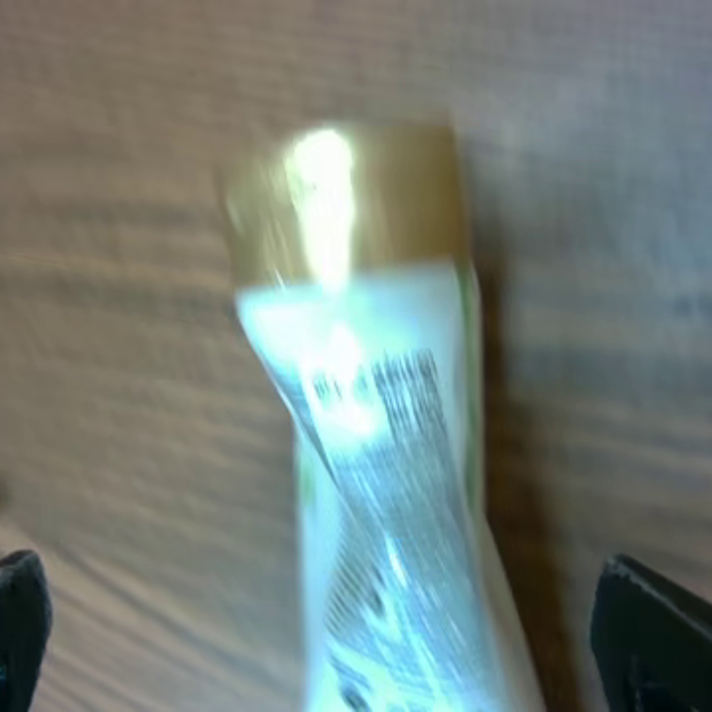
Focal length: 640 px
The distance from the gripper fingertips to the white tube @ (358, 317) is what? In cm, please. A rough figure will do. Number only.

4

